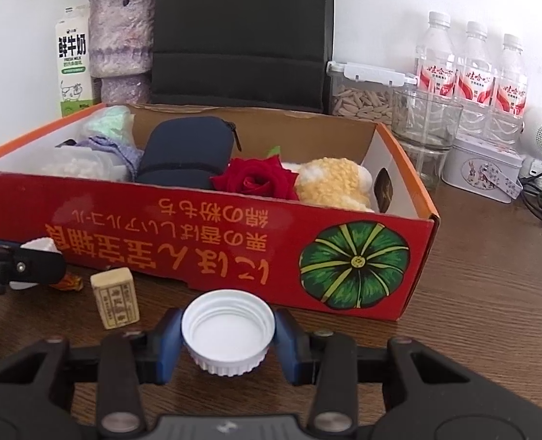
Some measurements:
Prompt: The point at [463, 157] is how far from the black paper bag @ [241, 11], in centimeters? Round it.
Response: 35 cm

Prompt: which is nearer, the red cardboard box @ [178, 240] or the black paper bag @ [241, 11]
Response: the red cardboard box

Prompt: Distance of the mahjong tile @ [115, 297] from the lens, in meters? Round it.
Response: 0.18 m

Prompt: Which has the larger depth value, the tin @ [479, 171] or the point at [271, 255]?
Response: the tin @ [479, 171]

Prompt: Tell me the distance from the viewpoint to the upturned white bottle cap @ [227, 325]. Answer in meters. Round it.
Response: 0.14 m

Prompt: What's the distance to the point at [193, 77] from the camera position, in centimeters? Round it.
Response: 49 cm

